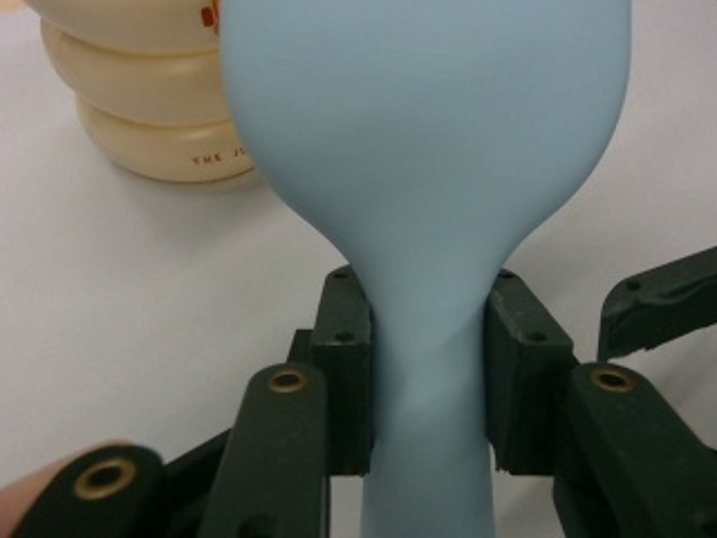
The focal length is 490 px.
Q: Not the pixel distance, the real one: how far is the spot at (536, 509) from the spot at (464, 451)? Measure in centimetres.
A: 10.1 centimetres
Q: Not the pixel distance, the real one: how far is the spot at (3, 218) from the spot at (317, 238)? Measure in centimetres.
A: 13.5 centimetres
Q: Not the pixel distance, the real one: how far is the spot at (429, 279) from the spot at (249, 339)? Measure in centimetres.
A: 12.2 centimetres
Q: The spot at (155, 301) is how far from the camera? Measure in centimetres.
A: 19.7 centimetres
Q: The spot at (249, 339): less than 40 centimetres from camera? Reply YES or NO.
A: YES
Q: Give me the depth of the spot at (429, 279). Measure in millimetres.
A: 85 millimetres
